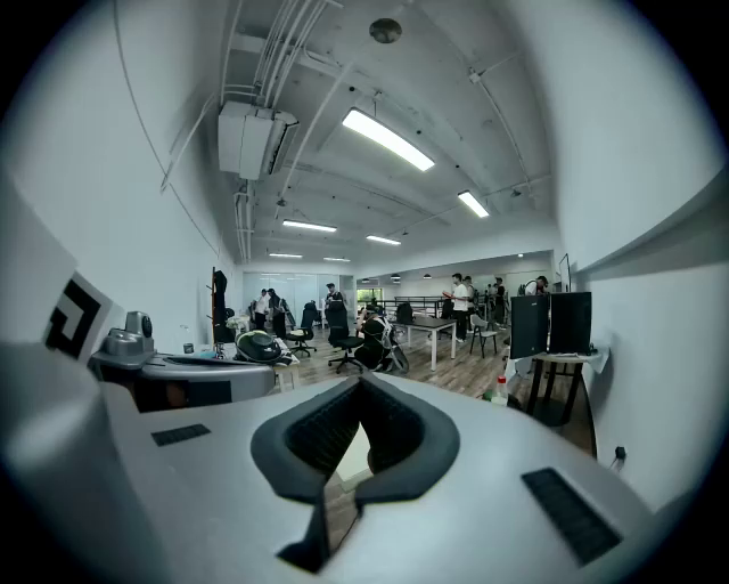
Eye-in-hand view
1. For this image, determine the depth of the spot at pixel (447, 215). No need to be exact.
410 centimetres.
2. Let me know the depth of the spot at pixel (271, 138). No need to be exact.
136 centimetres.
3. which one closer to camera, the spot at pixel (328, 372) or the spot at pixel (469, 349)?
The spot at pixel (328, 372).
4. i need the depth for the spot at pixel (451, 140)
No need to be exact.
179 centimetres.
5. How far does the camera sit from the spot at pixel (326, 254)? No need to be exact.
591 centimetres.
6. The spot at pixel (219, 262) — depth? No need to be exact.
285 centimetres.
